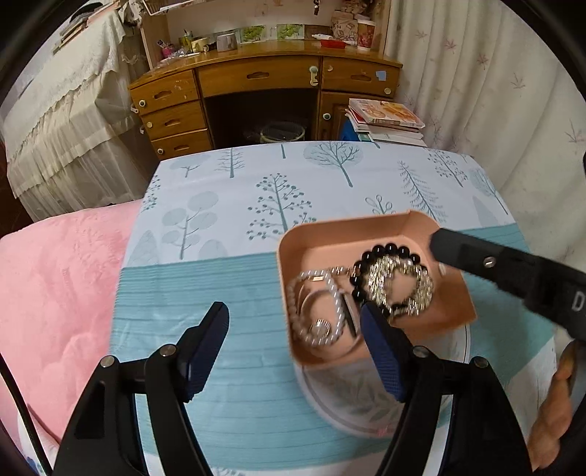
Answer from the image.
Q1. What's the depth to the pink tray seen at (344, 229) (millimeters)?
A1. ~225 millimeters

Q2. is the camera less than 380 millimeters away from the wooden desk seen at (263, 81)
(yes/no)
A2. no

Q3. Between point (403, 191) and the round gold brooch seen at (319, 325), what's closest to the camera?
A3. the round gold brooch seen at (319, 325)

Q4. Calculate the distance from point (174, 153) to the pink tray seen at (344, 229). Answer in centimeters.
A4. ~110.3 centimeters

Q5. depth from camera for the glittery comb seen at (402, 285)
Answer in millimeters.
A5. ~221 millimeters

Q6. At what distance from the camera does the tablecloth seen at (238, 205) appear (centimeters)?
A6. ~28.4 centimeters

